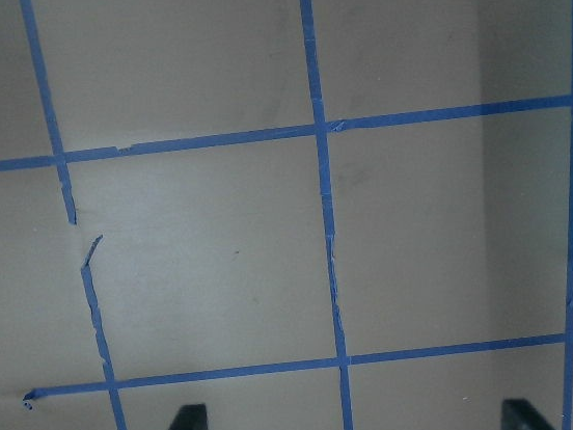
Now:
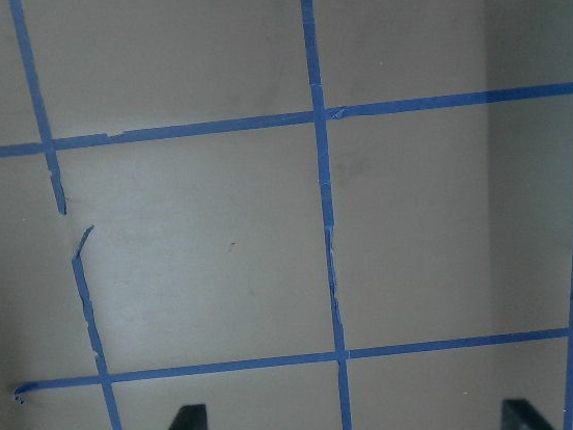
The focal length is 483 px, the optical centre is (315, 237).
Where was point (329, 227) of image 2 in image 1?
[330, 236]
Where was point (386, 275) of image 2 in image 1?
[386, 283]
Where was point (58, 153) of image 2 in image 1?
[69, 165]
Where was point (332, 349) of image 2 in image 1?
[334, 355]
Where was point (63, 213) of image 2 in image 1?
[73, 223]
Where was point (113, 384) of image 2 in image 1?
[120, 390]
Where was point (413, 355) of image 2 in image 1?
[413, 361]
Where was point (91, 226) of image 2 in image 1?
[100, 236]
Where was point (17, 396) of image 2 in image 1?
[26, 402]
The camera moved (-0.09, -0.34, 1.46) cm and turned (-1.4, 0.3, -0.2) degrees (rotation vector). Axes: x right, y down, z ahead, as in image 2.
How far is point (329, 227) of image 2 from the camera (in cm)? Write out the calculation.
Match in image 1: (330, 236)
Lens distortion: small
With the camera's turn undone = (330, 236) rotated by (1.4, -0.3, 0.2) degrees = (327, 224)
Shift in y = 224 − 227 = -3 px, too small to triangulate
Depth by eye ≈ 46.2 cm
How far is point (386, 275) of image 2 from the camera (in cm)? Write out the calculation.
Match in image 1: (386, 283)
Lens distortion: small
With the camera's turn undone = (386, 283) rotated by (1.4, -0.3, 0.2) degrees = (383, 271)
Shift in y = 271 − 275 = -4 px, too small to triangulate
Depth by eye ≈ 47.7 cm
